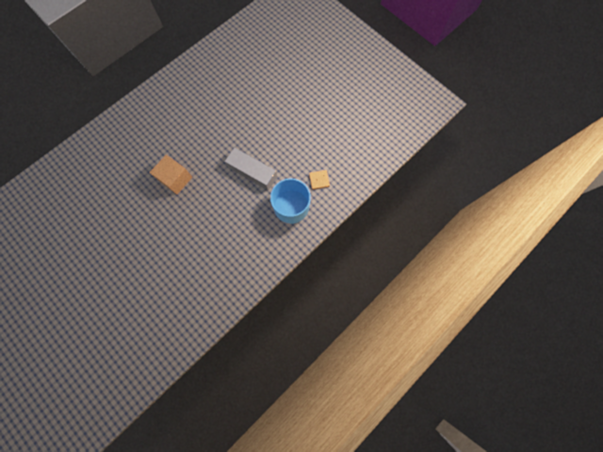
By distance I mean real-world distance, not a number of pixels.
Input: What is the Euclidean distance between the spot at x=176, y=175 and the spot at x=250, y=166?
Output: 25.6 centimeters.
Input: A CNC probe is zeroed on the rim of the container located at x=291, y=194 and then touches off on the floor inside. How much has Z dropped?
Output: 10.0 centimeters.
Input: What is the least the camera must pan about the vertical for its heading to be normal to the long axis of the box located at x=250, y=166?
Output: 31 degrees.
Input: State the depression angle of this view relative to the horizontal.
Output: 75 degrees.
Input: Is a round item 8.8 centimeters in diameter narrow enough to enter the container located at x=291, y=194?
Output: Yep.
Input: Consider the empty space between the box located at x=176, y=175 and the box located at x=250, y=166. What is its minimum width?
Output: 13.6 centimeters.
